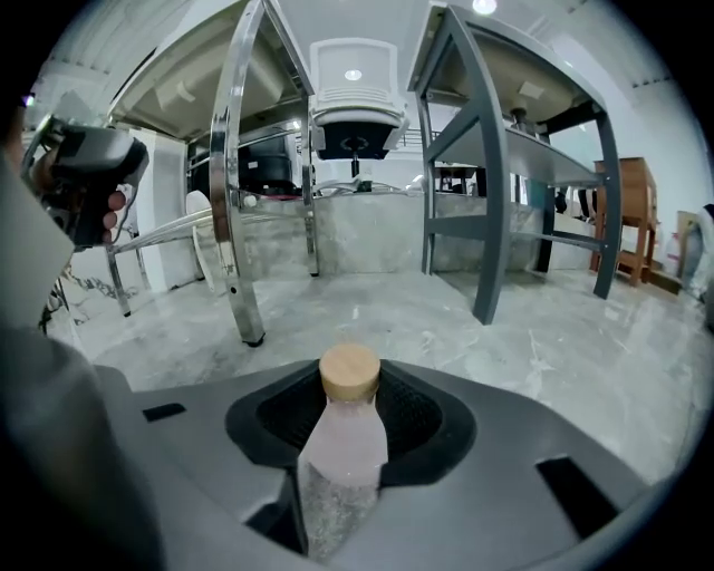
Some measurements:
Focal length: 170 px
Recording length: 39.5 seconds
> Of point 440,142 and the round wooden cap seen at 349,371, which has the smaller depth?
the round wooden cap seen at 349,371
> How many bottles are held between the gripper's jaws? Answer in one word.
One
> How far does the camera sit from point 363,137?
Depth: 73.0 centimetres.
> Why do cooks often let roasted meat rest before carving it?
Resting helps the meat keep more of its juices when it is cut.
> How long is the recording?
39.5 seconds
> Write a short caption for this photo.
Gripper holding a bottle near two tables
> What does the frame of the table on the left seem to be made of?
Shiny metal
